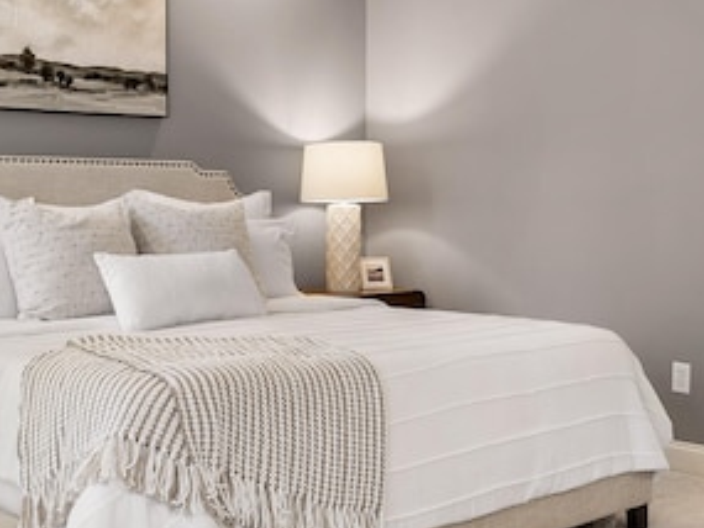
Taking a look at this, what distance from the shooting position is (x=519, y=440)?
3.11 metres

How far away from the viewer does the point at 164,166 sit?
477cm

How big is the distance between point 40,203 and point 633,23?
2.49 metres

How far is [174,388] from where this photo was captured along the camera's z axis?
2.36 metres

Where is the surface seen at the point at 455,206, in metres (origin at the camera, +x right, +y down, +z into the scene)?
(0.48, -0.28, 5.29)

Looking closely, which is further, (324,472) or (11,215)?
(11,215)

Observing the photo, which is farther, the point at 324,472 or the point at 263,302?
the point at 263,302

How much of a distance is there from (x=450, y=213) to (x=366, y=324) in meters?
1.82

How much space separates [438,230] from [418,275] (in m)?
0.26

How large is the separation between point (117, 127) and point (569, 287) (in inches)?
80.9

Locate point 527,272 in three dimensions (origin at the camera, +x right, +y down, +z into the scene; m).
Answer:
(0.77, 0.03, 5.01)

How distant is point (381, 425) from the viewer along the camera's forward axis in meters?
2.73

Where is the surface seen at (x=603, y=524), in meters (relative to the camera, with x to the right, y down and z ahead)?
(0.79, 0.82, 3.65)

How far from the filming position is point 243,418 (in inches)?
97.0

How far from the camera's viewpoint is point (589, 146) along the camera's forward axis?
4746 millimetres

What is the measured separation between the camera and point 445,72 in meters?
5.30

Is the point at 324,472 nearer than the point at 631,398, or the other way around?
the point at 324,472

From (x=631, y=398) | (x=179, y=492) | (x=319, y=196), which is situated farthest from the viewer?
(x=319, y=196)

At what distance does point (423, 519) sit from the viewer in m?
2.85

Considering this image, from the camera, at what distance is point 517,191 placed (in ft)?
16.5

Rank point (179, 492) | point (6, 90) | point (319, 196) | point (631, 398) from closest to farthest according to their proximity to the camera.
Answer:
point (179, 492) → point (631, 398) → point (6, 90) → point (319, 196)

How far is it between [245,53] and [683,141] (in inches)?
78.9

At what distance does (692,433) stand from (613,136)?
1219 millimetres
